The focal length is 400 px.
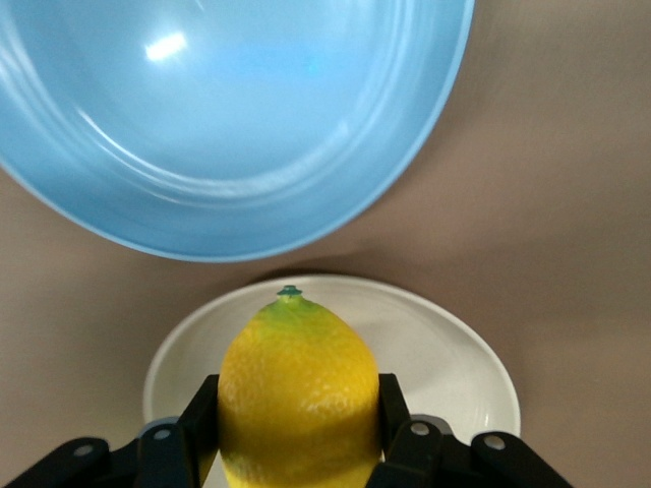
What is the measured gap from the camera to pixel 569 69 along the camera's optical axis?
0.504 feet

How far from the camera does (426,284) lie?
0.195 m

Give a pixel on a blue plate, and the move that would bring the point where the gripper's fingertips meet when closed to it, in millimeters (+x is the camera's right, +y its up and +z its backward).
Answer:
[223,111], offset (-31, 113, 7)

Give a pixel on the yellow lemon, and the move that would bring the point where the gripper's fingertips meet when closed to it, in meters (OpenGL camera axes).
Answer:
(299,392), offset (0.002, 0.016, 0.048)

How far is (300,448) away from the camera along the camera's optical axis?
0.114 m

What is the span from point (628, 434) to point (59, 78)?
33.2 cm

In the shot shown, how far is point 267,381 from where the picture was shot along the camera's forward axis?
0.387ft

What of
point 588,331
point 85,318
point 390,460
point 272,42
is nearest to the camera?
point 390,460

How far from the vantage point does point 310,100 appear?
152 mm

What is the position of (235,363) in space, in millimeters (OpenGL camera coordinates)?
(-30, -38, -127)

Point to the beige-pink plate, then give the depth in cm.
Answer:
(448, 357), 18.8 cm

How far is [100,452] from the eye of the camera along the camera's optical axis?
0.103m

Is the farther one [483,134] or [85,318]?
[85,318]

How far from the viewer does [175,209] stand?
16.6 cm

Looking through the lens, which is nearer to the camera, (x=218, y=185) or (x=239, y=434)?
(x=239, y=434)

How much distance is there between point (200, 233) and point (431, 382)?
134 mm

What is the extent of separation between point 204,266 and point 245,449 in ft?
0.333

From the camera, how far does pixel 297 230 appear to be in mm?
160

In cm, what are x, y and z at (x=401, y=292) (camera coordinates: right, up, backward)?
(3.3, -2.1, -17.6)

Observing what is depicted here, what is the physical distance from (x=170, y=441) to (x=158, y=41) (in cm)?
14.1
